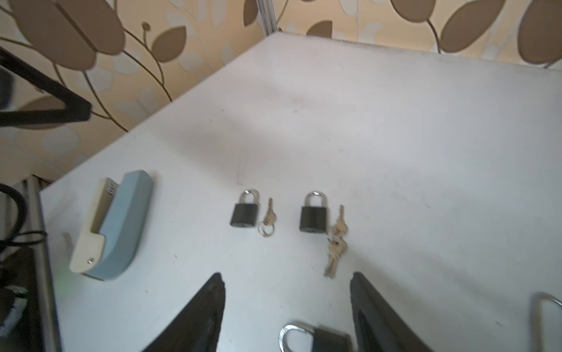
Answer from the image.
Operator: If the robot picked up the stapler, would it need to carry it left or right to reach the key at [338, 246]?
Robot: right
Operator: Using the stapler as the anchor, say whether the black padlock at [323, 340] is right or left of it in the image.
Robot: right
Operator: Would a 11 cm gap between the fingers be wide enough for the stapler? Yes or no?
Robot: Yes
